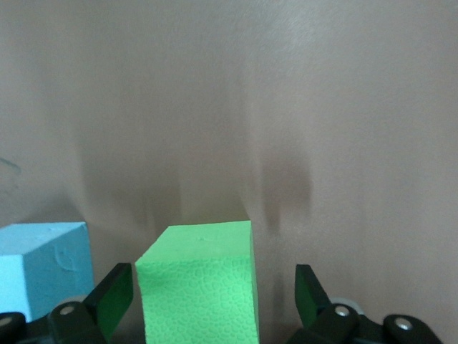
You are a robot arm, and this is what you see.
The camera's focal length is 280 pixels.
Would the light blue block located at (45, 257) sit on the left once the photo is rotated through 180 degrees?
Answer:
No.
To switch this shot from landscape to portrait, suppose you rotate it a quarter turn to the right, clockwise. Would the light blue block located at (45, 257) then sit below or above the green block located at (196, 272)?
Answer:
Above.
